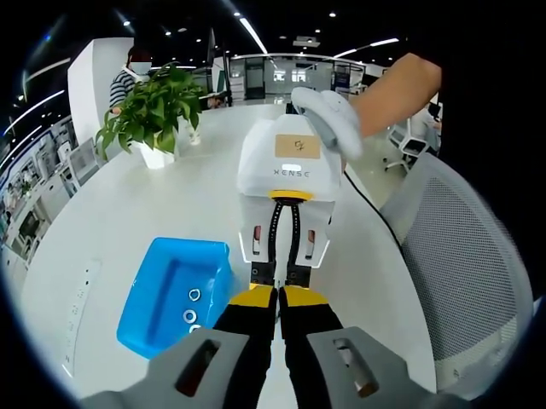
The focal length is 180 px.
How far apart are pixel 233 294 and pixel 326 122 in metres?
0.223

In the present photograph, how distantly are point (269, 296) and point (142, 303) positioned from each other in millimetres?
197

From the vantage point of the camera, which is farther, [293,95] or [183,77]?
[183,77]

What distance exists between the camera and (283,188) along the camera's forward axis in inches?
3.94

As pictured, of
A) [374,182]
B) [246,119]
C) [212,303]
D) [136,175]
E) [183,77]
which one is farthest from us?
[374,182]

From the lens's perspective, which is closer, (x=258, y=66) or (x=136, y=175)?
(x=136, y=175)

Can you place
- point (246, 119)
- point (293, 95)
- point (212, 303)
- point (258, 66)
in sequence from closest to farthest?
point (293, 95) → point (212, 303) → point (246, 119) → point (258, 66)

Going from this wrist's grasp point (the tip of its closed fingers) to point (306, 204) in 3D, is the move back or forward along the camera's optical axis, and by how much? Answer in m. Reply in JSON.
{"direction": "forward", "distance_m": 0.042}

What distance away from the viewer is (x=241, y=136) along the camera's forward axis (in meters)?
0.704

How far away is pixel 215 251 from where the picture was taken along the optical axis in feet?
0.723

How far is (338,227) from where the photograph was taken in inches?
12.06

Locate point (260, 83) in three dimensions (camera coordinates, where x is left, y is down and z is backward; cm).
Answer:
(49.6, -392.9, -483.1)

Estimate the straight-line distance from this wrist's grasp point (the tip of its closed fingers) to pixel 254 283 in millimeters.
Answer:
50

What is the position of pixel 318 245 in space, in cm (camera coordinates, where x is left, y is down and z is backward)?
(-3.9, 3.7, -15.7)

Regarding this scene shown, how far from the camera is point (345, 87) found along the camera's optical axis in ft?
14.850

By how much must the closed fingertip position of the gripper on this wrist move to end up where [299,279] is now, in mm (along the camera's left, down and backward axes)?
(-18, 10, -40)

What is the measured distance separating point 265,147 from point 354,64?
6493 millimetres

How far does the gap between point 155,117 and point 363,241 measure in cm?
58.8

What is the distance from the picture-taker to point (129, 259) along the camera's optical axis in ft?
0.787

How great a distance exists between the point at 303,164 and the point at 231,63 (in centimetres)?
635.2

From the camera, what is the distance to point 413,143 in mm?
1568

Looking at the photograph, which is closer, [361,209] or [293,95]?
[293,95]

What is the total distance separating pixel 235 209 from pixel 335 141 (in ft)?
0.909

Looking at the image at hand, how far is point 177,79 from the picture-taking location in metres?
0.390

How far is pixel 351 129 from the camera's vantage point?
0.094 metres

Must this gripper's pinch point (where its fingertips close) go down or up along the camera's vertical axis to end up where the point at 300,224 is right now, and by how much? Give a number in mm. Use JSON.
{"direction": "up", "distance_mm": 41}

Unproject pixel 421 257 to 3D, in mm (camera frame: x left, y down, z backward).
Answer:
(-251, 91, -224)
